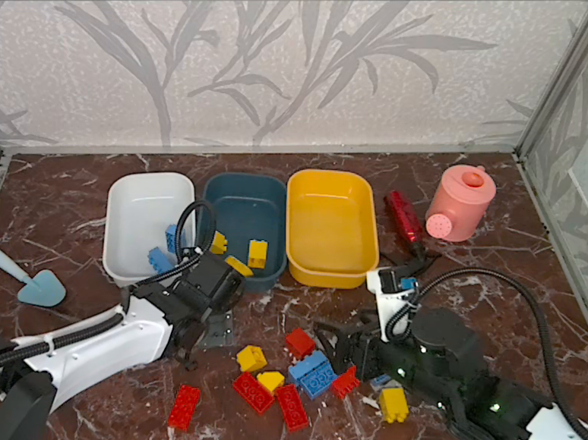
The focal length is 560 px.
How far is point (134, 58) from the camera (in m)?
1.091
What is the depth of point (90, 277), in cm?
103.3
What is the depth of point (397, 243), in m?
1.067
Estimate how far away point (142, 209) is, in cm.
112.0
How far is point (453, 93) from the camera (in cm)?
116.8
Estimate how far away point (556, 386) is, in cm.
57.9
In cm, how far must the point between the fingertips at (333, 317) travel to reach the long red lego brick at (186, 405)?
26.9
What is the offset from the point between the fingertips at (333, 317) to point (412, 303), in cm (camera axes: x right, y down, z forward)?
7.8, -4.1, -11.4
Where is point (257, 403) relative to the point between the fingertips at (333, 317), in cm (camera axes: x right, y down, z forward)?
-10.8, 14.4, 5.4
